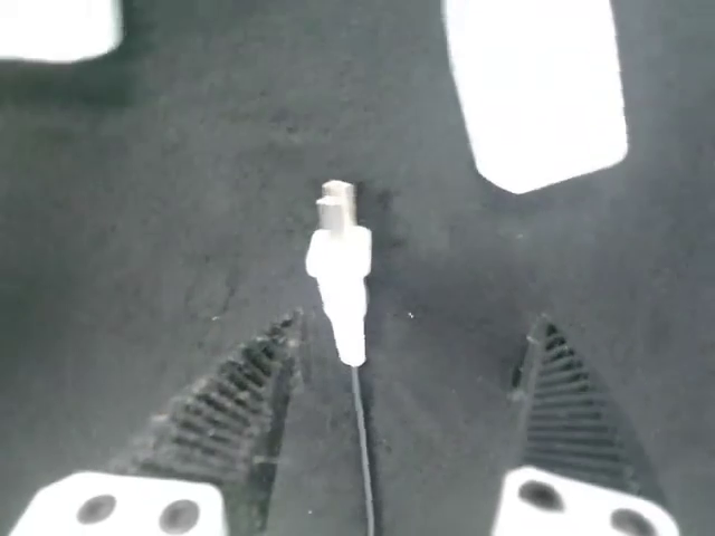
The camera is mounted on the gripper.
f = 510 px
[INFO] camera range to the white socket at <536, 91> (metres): 0.117
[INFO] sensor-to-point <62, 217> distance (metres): 0.144
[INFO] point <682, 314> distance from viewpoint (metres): 0.159
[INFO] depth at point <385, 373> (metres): 0.163
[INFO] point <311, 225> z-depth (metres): 0.146
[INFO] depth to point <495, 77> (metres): 0.117
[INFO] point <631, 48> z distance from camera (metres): 0.133
